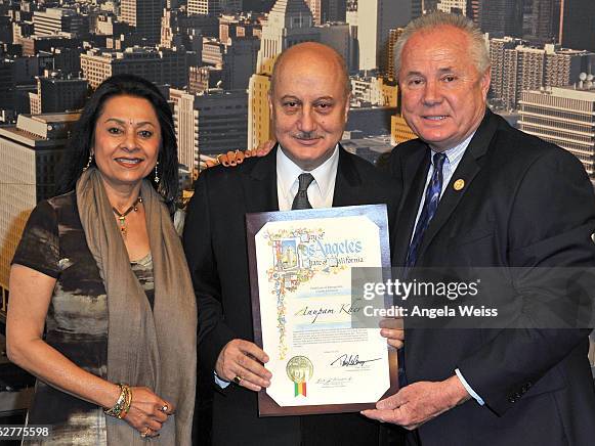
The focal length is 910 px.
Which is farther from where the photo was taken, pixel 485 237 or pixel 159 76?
pixel 159 76

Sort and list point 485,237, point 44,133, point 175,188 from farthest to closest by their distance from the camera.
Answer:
1. point 44,133
2. point 175,188
3. point 485,237

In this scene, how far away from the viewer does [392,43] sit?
491 centimetres

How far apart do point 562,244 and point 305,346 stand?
778mm

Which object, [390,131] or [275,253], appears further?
[390,131]

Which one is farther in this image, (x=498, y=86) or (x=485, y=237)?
(x=498, y=86)

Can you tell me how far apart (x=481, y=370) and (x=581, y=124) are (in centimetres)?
292

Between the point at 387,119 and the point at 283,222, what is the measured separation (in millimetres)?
2487

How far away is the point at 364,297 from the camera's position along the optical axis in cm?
264

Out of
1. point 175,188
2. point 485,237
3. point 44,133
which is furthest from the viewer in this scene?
point 44,133

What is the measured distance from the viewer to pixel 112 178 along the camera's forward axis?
9.43 ft

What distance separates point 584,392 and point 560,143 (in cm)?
270

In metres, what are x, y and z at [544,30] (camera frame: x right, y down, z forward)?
(1.38, -1.08, 5.07)

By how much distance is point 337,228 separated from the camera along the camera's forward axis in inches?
104

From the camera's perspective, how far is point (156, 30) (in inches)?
195

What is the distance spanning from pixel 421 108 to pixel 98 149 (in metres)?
1.01

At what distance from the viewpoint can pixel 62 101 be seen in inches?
191

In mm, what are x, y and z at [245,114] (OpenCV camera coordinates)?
(-289, -604, 5027)

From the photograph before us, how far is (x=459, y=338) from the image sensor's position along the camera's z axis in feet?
8.53

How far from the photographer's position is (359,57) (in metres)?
4.97

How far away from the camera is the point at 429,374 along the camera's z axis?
8.58 feet

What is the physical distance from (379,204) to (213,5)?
265 centimetres

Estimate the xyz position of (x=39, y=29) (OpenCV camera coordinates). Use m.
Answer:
(-1.38, -1.04, 4.86)
